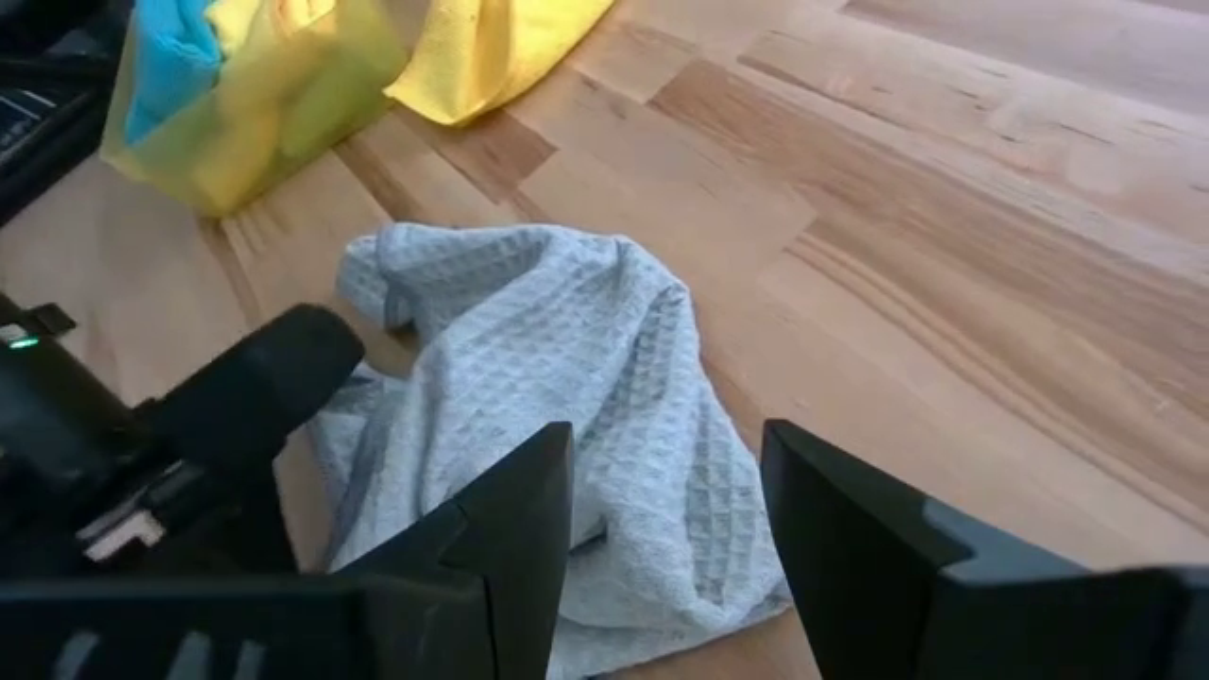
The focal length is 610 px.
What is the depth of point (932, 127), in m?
0.240
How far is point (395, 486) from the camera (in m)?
0.195
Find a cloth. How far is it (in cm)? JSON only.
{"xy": [548, 310], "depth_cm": 22.4}
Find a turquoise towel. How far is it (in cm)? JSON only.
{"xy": [178, 57], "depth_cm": 35.1}
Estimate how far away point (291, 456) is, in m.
0.278
